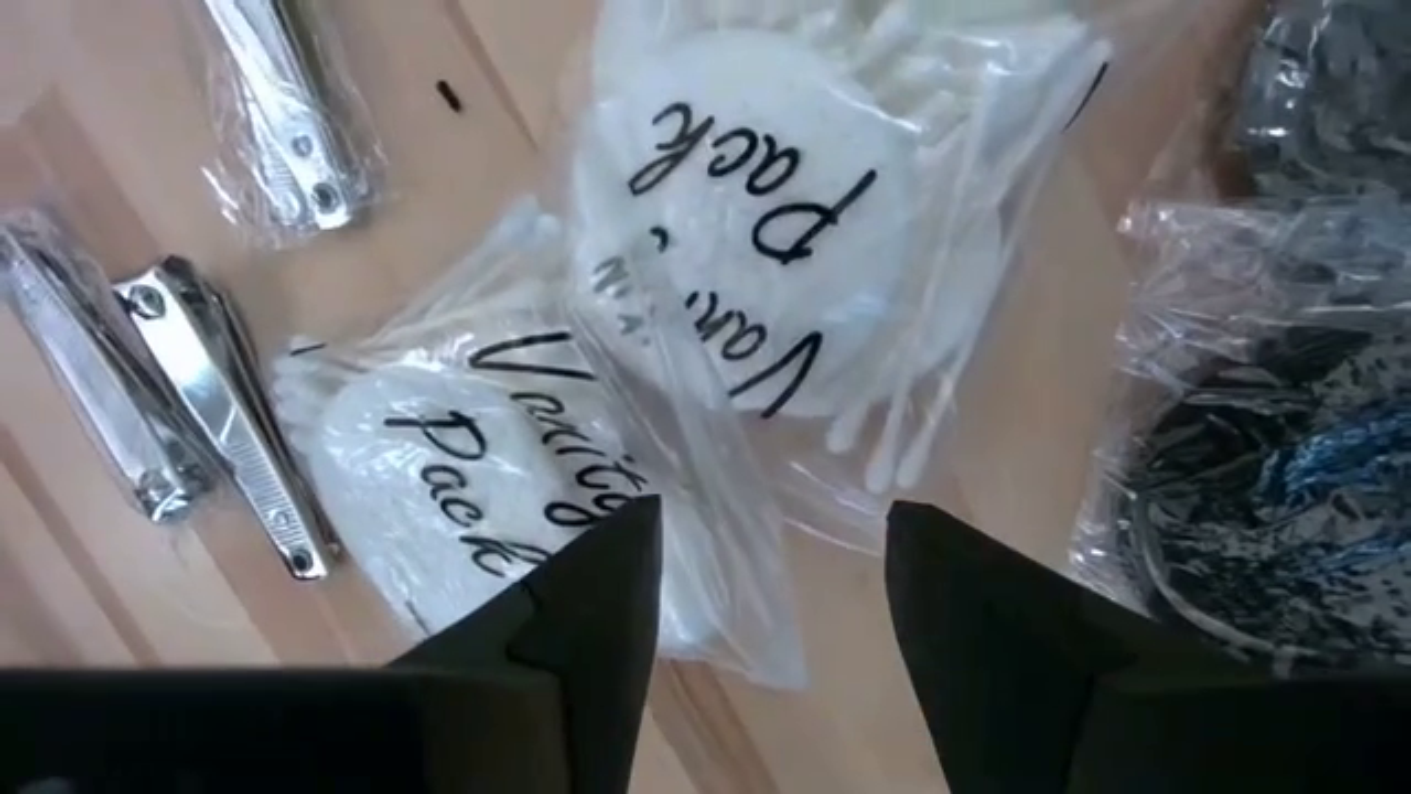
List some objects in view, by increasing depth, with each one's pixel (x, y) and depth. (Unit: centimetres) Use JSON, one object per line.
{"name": "plastic bag with black item", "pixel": [1321, 102], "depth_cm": 11.2}
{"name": "plastic bag with black item", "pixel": [1251, 486], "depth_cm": 12.1}
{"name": "silver nail clipper", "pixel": [307, 177], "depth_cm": 14.9}
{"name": "silver nail clipper", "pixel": [197, 338], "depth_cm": 16.0}
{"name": "silver nail clipper", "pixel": [65, 303], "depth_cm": 16.8}

